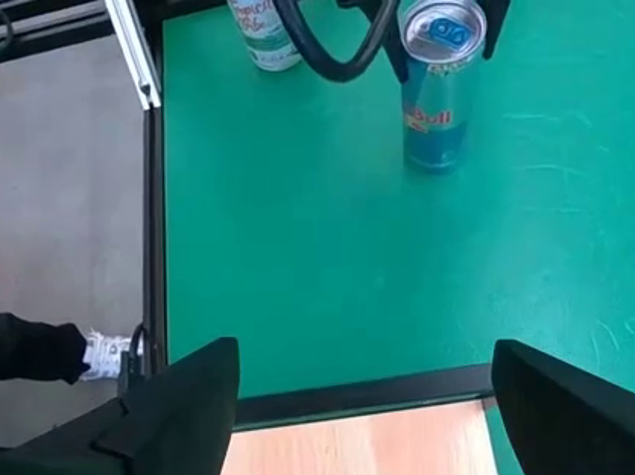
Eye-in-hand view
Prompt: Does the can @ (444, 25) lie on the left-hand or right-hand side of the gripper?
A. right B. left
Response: A

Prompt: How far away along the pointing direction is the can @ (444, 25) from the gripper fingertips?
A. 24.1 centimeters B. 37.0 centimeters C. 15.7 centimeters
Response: A

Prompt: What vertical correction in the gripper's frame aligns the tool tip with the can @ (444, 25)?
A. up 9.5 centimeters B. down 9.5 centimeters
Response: A

